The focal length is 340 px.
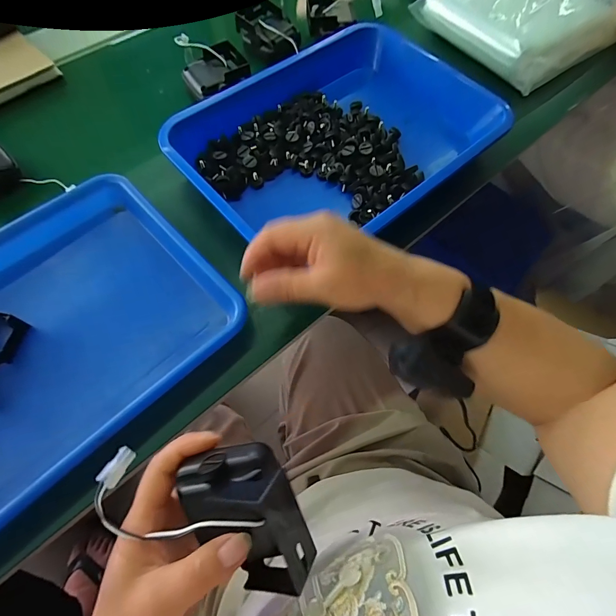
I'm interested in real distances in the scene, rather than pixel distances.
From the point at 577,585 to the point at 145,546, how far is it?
0.749ft

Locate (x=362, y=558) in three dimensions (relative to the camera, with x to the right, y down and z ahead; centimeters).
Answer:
(3.7, 16.9, 23.0)

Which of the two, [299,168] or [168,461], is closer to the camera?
[168,461]

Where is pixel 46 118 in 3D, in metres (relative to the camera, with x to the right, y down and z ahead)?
(-0.371, -0.269, 0.483)

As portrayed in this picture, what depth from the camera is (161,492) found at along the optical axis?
0.210m

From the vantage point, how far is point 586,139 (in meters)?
0.716

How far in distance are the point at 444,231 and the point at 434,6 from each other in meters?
0.405

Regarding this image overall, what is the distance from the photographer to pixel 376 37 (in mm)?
472

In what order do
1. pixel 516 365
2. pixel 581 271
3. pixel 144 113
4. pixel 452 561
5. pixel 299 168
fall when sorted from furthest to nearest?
pixel 581 271, pixel 144 113, pixel 299 168, pixel 516 365, pixel 452 561

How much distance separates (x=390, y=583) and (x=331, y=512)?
0.134 meters

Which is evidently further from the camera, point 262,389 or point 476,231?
point 262,389

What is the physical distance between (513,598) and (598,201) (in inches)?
34.53

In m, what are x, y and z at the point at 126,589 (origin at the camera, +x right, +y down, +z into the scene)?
(-0.100, 0.156, 0.188)

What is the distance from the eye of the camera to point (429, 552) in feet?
0.679

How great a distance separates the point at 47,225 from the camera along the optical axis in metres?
0.361

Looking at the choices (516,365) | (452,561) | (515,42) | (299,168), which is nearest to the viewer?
(452,561)

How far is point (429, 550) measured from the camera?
20.7 cm

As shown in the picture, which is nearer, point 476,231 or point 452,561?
point 452,561

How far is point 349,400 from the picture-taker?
50.9cm

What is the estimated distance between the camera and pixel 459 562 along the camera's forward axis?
19.8 cm

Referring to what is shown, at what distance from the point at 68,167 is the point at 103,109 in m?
0.105

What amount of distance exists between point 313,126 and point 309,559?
16.96 inches

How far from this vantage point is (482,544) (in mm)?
198
